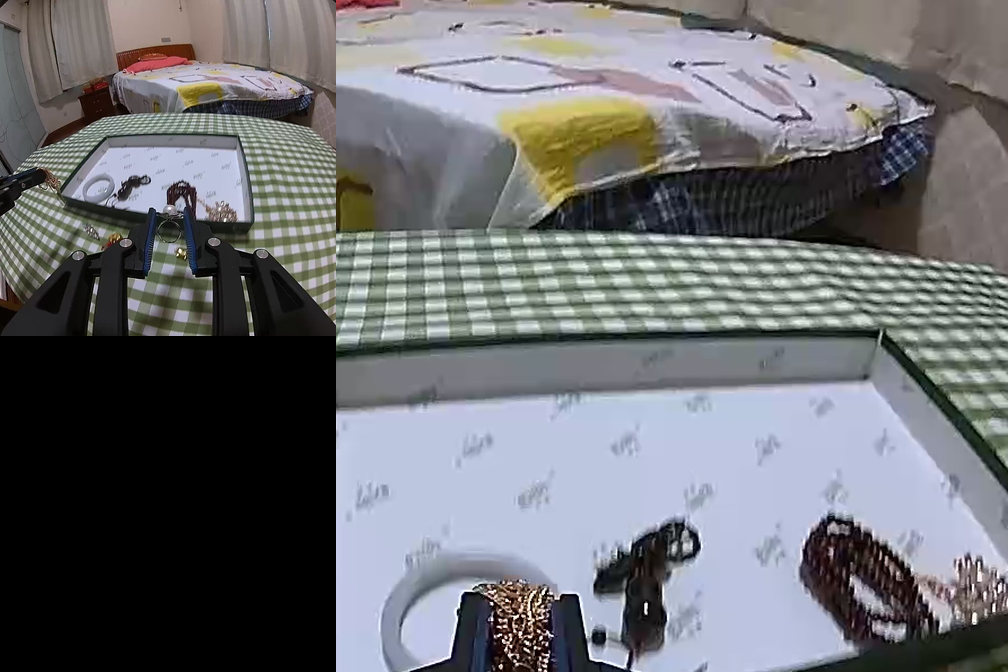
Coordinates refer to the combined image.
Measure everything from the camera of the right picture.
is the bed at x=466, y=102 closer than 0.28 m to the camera nope
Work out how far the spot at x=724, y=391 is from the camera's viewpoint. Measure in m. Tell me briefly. In this image, the depth of the spot at x=724, y=391 is roughly 0.398 m.
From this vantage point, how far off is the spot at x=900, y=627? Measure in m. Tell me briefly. The spot at x=900, y=627 lies at roughly 0.265 m from the camera.
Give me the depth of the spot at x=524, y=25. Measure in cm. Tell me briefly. The spot at x=524, y=25 has a depth from the camera of 143.1 cm.
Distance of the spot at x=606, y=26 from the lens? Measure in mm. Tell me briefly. In camera coordinates, the spot at x=606, y=26 has a depth of 1617 mm.
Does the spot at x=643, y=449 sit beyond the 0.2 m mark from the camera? yep
